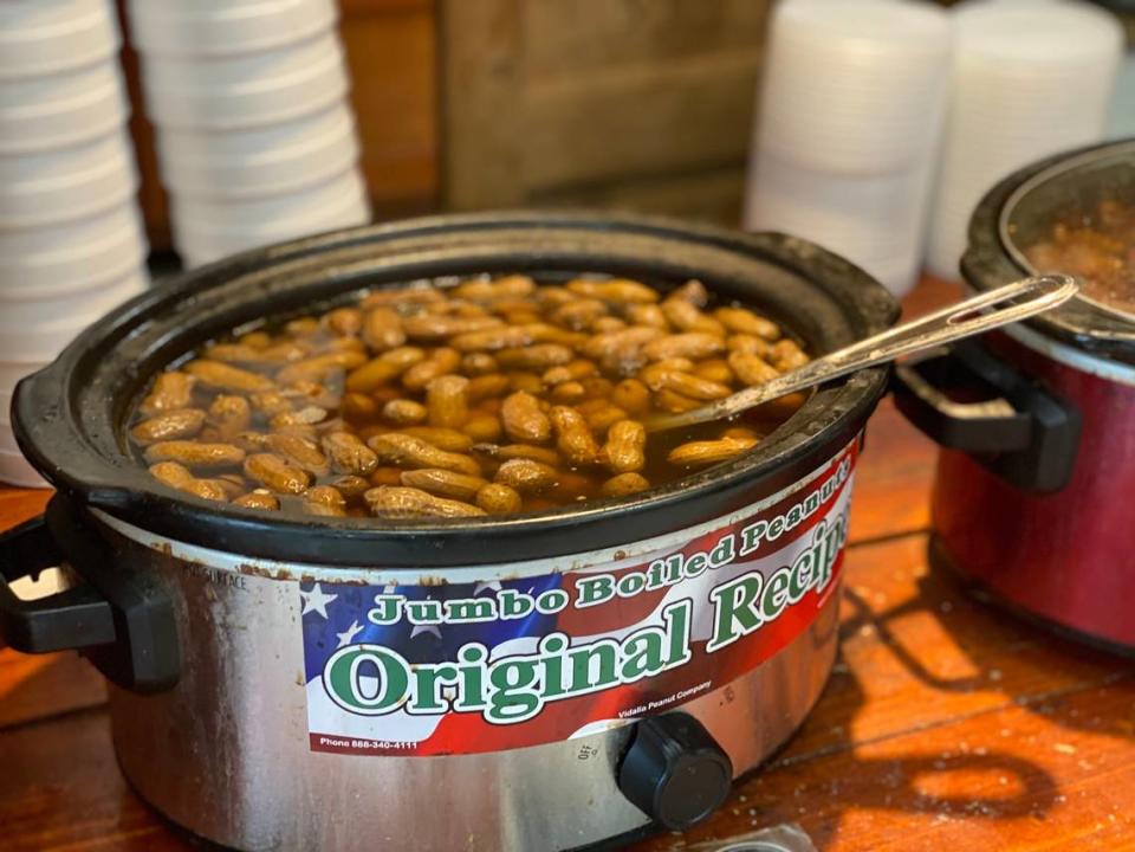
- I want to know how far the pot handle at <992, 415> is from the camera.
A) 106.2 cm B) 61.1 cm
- A) 106.2 cm
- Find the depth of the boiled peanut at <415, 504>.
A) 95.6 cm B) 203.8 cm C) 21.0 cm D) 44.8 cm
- A) 95.6 cm
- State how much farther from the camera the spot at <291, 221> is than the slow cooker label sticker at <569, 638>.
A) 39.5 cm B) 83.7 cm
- A) 39.5 cm
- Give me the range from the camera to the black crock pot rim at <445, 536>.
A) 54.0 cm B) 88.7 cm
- B) 88.7 cm
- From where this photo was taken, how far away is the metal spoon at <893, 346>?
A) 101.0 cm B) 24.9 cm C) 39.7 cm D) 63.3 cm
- A) 101.0 cm
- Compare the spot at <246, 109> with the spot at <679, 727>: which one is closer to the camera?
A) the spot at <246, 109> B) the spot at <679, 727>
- B) the spot at <679, 727>
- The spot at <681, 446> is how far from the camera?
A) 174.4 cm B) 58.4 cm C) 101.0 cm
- C) 101.0 cm
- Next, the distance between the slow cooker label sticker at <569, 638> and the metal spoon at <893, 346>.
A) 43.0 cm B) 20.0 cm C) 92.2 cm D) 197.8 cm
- B) 20.0 cm
